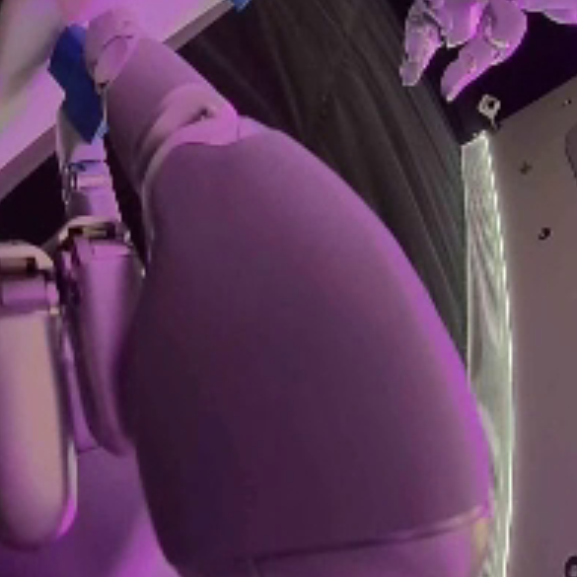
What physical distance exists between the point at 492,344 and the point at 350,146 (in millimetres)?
1271

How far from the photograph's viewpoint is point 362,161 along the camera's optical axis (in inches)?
51.33

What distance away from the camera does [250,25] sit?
0.905 m

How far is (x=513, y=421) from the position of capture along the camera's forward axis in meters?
1.693

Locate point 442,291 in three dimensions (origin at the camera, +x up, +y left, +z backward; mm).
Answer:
(-25, -691, -1777)

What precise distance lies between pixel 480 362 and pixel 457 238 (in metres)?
0.617

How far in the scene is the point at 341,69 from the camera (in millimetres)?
1369

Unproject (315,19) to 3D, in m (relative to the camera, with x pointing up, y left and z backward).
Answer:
(0.745, -0.126, -1.287)

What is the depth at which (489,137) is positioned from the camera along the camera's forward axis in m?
3.168

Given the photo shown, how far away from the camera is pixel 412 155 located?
1.874 metres

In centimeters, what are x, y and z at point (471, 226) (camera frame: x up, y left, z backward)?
(29.0, -124.2, -260.2)

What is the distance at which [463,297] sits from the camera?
6.993 feet

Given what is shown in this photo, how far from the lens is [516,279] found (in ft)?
7.103

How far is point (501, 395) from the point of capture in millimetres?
1797
